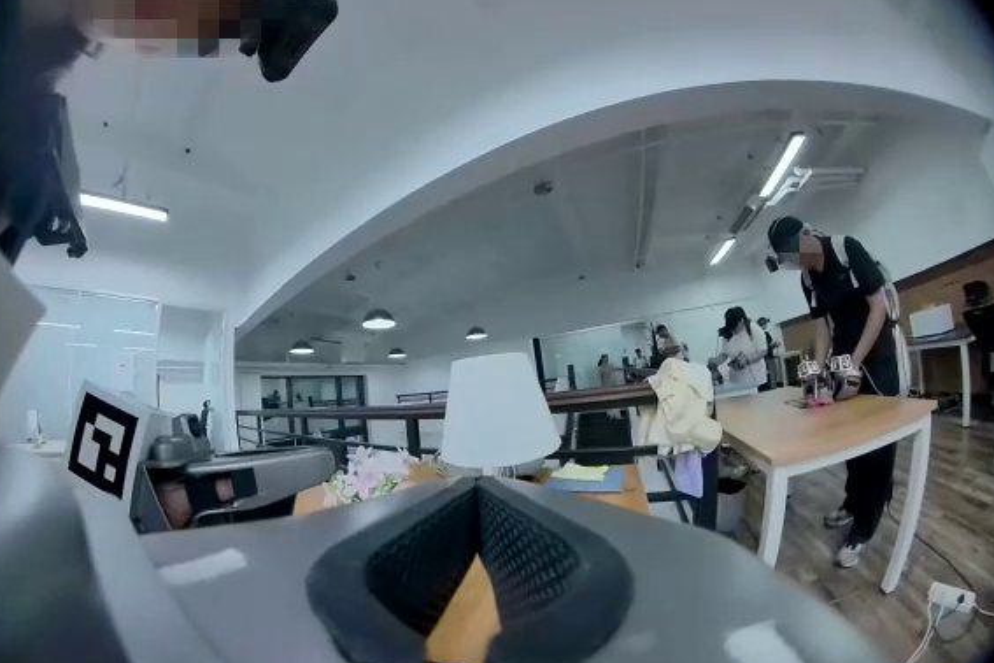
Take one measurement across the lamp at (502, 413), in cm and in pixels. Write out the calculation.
Actual span ≈ 17.0 cm
Opposite edges: (446, 413), (551, 413)
Span in pixels = 551 - 446 = 105 px
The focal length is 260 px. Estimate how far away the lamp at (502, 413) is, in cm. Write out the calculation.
Depth = focal length · actual span / span in pixels = 260 · 17.0 / 105 = 42.1 cm
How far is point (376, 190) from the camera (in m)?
1.48
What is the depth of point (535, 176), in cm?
256.7
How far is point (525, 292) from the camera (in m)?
5.35
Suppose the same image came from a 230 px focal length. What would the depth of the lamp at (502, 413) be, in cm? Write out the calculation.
Depth = focal length · actual span / span in pixels = 230 · 17.0 / 105 = 37.2 cm
